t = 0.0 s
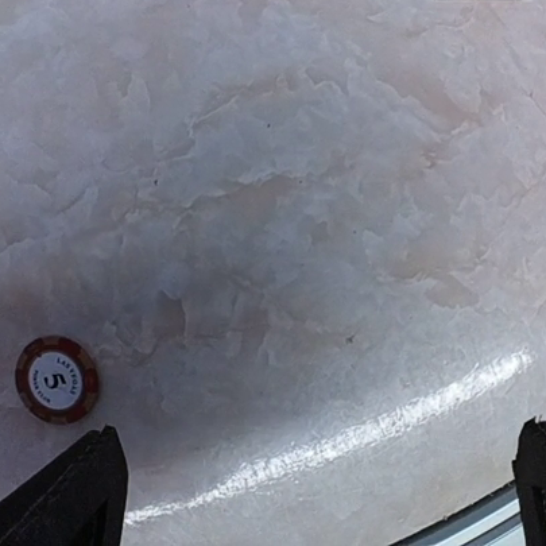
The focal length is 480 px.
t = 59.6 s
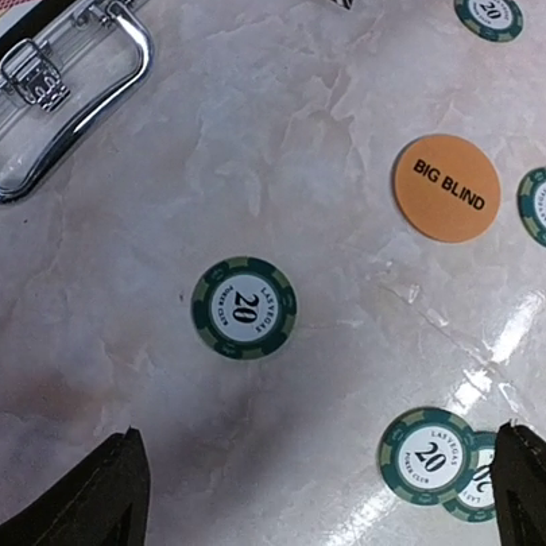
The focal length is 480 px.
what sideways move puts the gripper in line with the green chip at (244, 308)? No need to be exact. left: 3 cm
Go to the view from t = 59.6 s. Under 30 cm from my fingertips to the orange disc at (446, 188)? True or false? true
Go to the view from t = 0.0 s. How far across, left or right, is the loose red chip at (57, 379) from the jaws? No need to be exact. left: 11 cm
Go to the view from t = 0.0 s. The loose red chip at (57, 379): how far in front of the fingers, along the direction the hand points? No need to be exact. approx. 7 cm
